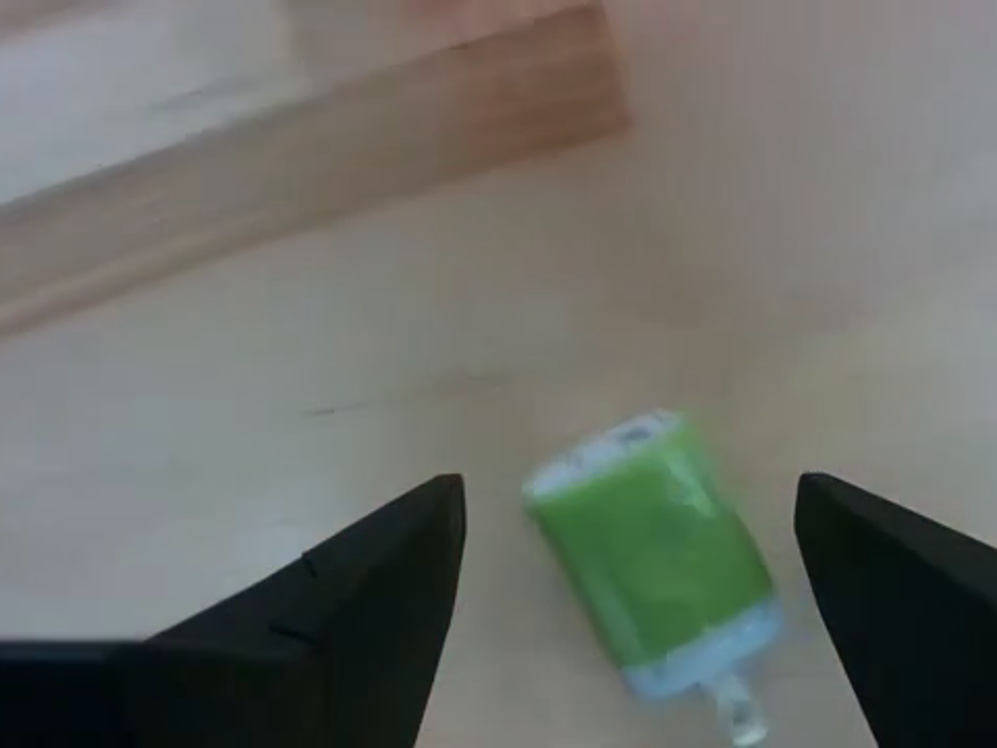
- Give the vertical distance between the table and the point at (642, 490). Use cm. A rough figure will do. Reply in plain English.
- The point at (642, 490) is 3cm above the table.
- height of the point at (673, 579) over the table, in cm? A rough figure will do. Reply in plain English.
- Measured up from the table, the point at (673, 579) is at 3cm.
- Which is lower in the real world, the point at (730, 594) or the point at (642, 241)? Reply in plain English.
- The one that's lower is the point at (642, 241).
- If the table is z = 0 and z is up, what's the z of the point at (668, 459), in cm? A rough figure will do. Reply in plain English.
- Relative to the table, the height of the point at (668, 459) is 3cm.
